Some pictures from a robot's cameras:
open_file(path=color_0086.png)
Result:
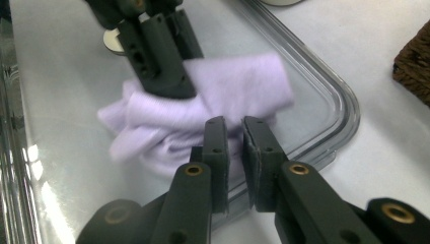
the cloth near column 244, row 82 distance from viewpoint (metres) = 0.09
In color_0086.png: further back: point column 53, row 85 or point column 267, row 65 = point column 53, row 85
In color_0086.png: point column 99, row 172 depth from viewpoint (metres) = 0.13
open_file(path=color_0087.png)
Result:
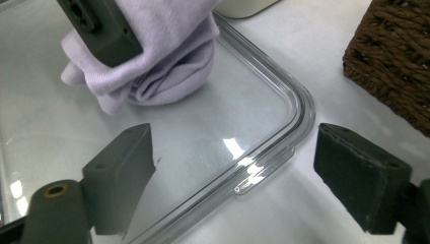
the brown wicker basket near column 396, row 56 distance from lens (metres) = 0.12
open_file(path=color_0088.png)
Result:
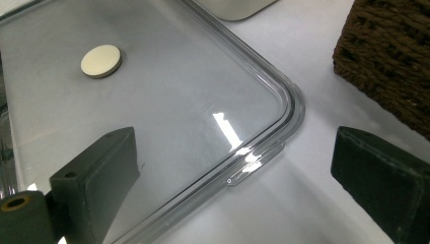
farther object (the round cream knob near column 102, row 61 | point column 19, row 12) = point column 19, row 12
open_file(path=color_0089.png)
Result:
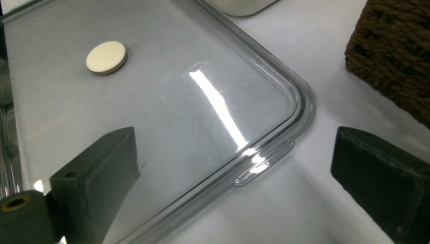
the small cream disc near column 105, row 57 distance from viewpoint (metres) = 0.19
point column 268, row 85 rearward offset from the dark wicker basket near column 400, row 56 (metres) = 0.04
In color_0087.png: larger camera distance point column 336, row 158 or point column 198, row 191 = point column 198, row 191
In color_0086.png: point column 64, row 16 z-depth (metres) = 0.19
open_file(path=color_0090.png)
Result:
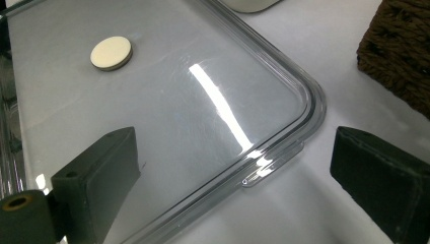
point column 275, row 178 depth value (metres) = 0.12
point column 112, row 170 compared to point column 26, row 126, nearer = point column 112, row 170
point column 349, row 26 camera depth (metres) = 0.17
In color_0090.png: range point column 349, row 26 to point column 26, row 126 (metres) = 0.25
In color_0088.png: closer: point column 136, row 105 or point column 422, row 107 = point column 422, row 107
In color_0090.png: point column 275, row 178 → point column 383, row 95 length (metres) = 0.09
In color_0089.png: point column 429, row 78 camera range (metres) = 0.11
